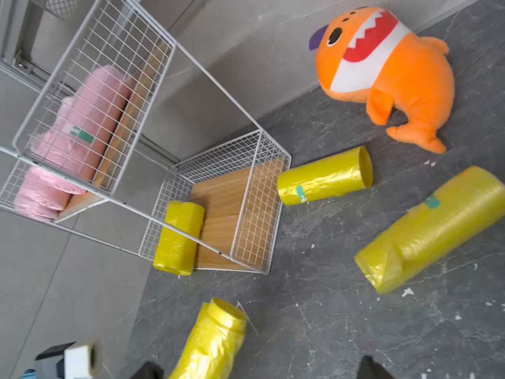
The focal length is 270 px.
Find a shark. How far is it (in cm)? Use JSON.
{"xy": [412, 79], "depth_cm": 31.4}
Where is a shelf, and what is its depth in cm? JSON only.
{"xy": [261, 209], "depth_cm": 46.8}
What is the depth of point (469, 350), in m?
0.24
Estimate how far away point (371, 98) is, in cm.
35.0
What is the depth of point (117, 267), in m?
0.71
